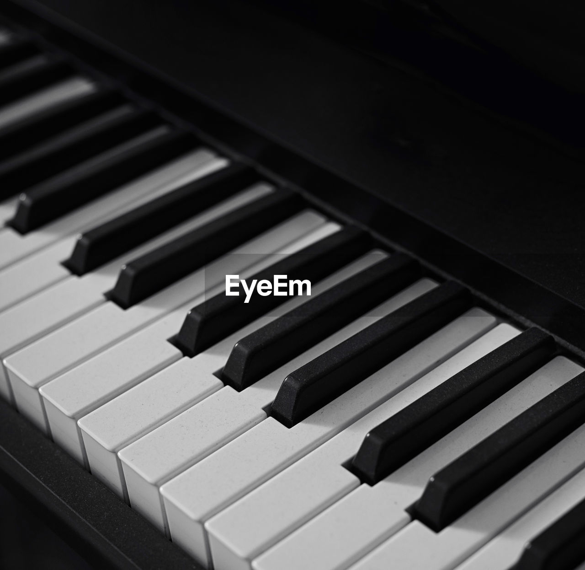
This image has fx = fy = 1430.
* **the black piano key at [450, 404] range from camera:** 51.0cm
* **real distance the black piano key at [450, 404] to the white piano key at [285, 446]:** 6.1cm
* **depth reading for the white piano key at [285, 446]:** 50.7cm
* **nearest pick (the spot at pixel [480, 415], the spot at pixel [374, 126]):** the spot at pixel [480, 415]
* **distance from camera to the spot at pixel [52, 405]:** 53.7cm
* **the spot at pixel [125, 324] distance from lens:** 56.9cm
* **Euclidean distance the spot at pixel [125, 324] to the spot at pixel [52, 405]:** 5.0cm
